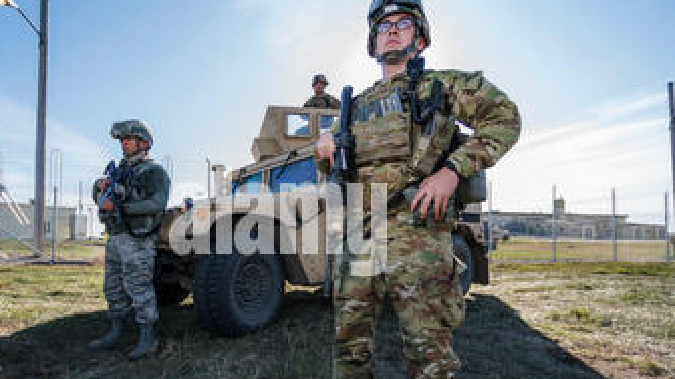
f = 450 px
the soldier in camouflage uniform near <408, 222> z-depth ... 5.5 ft
the point at <412, 319> z-depth ... 5.3 ft
the camouflage trousers near <414, 309> z-depth ... 5.3 ft
the combat helmet near <391, 7> z-depth ... 5.9 ft
the rifle near <341, 166> z-depth ... 6.0 ft
the point at <393, 136> z-depth ... 5.7 ft
depth at the point at <401, 123> ... 5.6 ft
sensor-to-point at <472, 89> distance ... 5.3 ft
